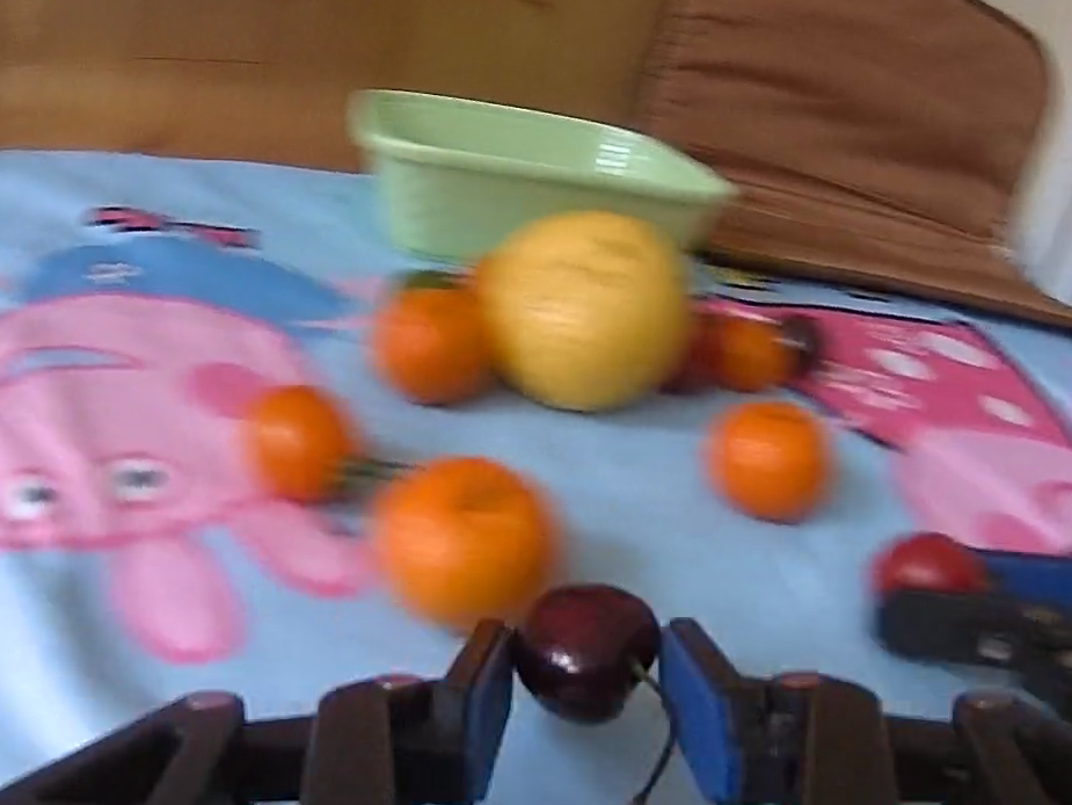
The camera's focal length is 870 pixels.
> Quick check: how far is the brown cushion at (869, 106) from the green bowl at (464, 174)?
15.5 inches
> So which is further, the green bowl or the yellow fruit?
the green bowl
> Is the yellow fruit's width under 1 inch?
nope
